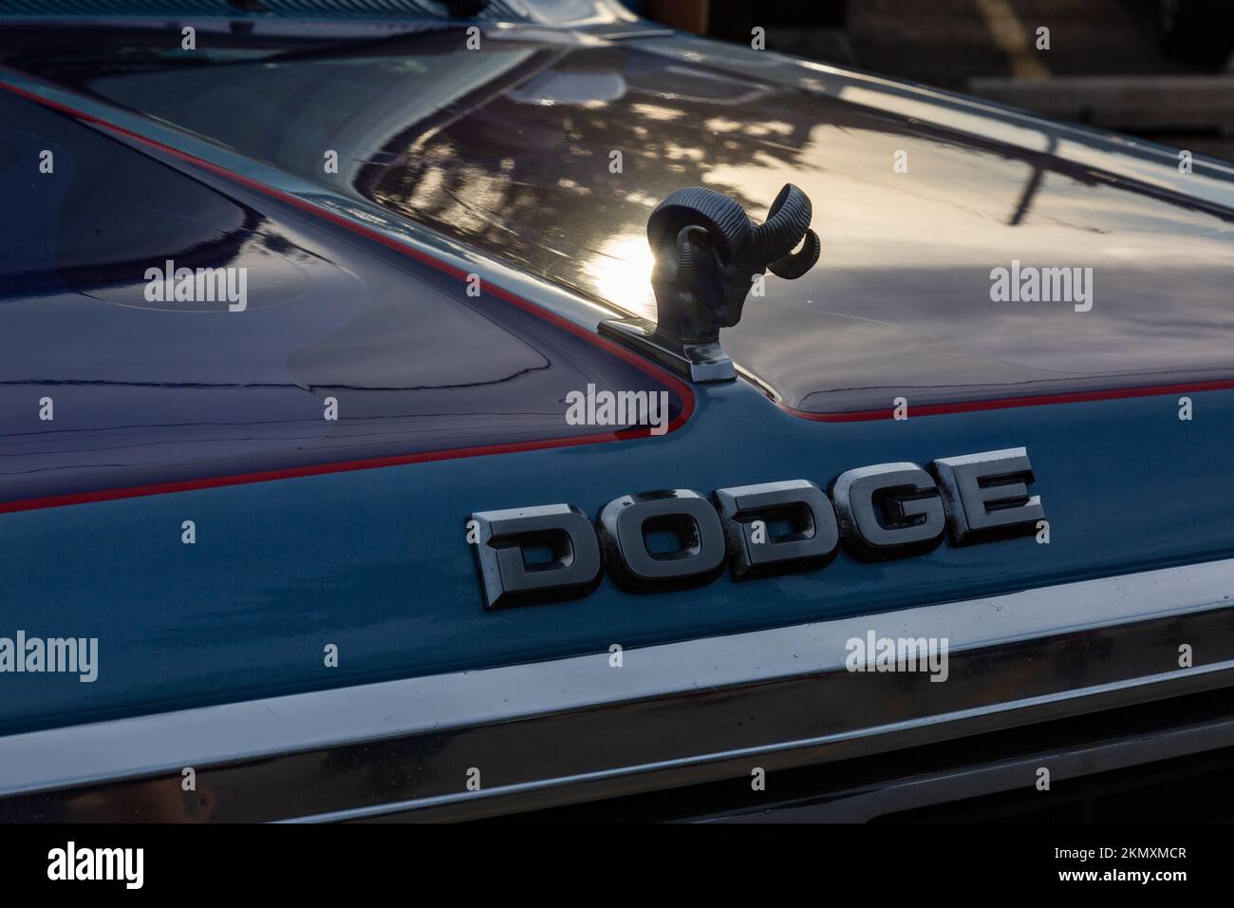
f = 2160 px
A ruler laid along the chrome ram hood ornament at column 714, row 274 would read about 10.5 centimeters.
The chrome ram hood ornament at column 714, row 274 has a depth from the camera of 101.3 centimeters.
